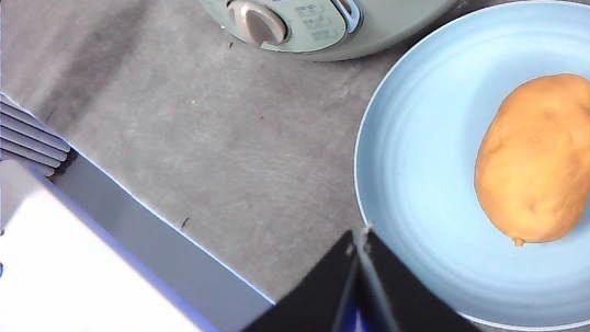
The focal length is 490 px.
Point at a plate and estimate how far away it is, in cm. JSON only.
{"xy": [439, 216], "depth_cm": 31.1}
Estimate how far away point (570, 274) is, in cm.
27.3
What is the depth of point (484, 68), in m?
0.334
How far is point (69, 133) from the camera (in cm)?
47.3
